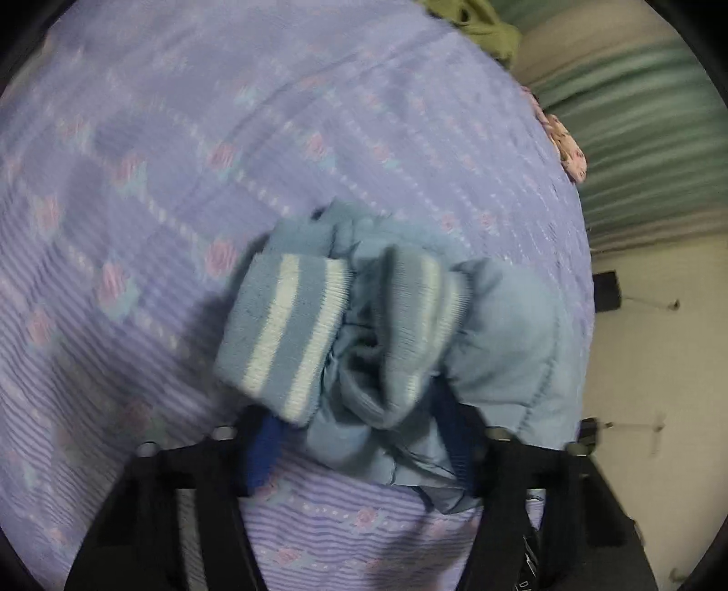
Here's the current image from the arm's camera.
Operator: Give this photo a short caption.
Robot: Gripper over a bunched-up light blue garment
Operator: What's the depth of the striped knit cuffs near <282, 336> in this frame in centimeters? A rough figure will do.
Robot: about 9 centimetres
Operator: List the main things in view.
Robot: Light blue garment, floral bedding, black gripper fingers, greenish curtain-like fabric
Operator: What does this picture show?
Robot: A black two-fingered gripper is at a crumpled light blue garment with striped cuffs, lying on lavender floral fabric.
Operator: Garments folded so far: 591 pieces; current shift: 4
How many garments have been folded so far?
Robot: 591 pieces
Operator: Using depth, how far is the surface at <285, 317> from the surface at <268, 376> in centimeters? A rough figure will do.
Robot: about 2 centimetres
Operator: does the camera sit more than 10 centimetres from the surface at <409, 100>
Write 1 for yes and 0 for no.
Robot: 1
